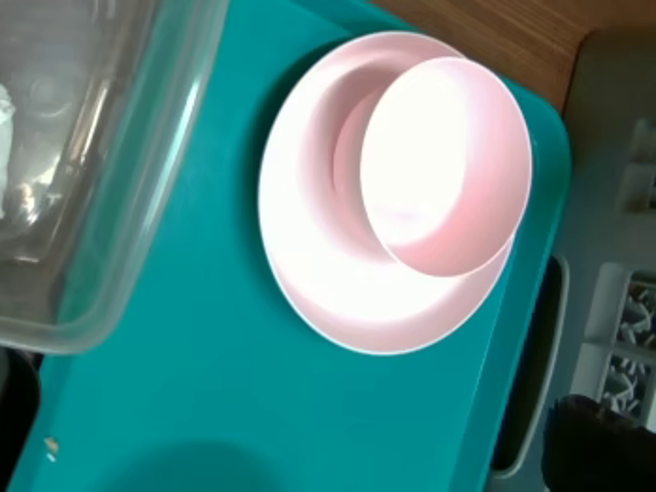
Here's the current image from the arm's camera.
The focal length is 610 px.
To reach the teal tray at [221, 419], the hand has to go left.
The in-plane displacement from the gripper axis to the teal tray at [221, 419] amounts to 2 centimeters left and 19 centimeters down.
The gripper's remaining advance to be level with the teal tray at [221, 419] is 18 centimeters.
